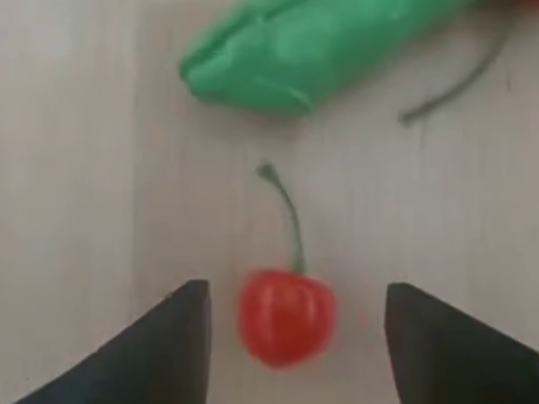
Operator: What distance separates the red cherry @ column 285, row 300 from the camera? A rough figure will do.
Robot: 14 cm.
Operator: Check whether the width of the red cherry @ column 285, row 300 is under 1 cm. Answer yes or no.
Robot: No.
